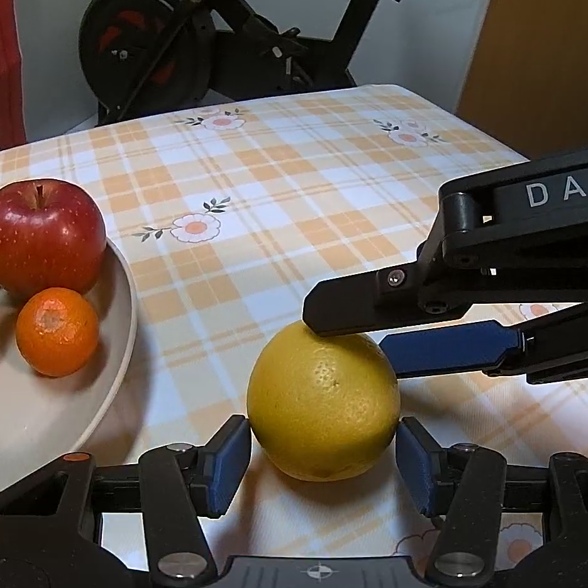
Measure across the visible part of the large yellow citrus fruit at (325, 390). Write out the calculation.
Actual span ≈ 4.8 cm
Opposite edges: (306, 481), (337, 337)
Span in pixels = sqrt((337 - 306)^2 + (481 - 337)^2) = 147 px
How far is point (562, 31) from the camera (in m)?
0.572
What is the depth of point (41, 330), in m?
0.168
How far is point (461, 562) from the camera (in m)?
0.060
